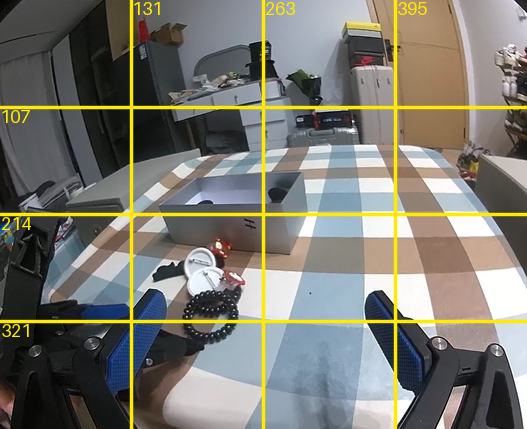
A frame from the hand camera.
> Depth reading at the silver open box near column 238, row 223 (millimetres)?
269
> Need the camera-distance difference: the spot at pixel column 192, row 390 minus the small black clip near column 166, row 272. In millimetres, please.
-128
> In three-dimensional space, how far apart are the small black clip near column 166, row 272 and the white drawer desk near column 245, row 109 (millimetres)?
1655
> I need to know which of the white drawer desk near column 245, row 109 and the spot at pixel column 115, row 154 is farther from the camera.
spot at pixel column 115, row 154
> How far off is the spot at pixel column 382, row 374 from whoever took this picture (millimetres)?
123
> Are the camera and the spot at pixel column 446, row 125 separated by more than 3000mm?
nope
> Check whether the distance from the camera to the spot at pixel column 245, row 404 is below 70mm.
nope
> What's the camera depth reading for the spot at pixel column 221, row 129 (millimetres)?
2233
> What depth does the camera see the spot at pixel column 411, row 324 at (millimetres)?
71
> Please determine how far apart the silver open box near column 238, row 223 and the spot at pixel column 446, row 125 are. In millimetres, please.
2390
